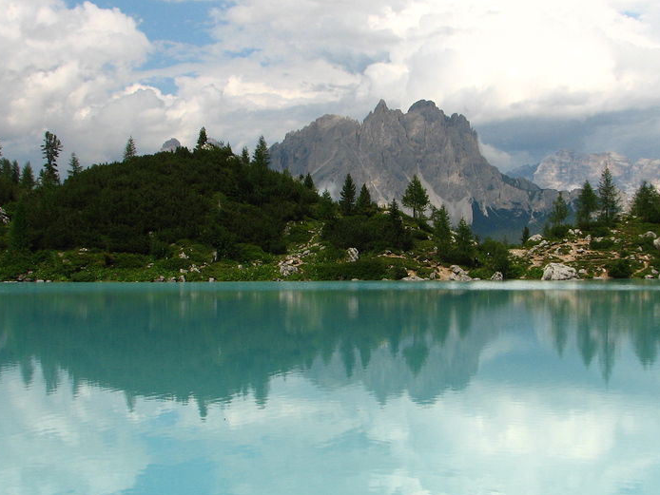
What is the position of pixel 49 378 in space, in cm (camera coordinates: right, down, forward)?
(-834, 393, 1839)

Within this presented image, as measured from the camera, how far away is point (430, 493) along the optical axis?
920cm

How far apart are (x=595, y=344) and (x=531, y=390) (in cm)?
910

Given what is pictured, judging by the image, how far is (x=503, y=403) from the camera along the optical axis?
14471 mm

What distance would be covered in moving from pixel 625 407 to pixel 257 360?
11.8 meters

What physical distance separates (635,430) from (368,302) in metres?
34.3

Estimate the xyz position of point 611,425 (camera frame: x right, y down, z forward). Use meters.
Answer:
(6.15, 3.90, 12.62)

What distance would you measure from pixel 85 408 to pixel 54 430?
174cm

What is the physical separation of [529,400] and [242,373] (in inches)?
337

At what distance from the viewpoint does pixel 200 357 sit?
21.5m

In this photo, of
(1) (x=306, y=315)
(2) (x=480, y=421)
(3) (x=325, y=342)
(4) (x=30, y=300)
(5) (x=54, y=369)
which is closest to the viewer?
(2) (x=480, y=421)

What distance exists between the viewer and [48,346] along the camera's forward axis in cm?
2477

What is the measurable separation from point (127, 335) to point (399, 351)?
12907 mm

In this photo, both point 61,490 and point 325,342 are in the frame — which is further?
point 325,342

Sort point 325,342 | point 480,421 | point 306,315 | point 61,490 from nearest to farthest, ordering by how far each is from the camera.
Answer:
point 61,490 → point 480,421 → point 325,342 → point 306,315

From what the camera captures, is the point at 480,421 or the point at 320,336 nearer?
the point at 480,421

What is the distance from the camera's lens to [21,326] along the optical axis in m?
31.8

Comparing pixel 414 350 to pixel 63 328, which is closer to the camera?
pixel 414 350

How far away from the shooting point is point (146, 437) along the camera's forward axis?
12.3 meters

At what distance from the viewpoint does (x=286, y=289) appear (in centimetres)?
6807

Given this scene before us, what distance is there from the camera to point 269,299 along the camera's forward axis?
50.6m

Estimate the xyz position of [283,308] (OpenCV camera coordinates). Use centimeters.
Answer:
(-317, 425, 4163)

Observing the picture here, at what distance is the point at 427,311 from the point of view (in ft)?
127
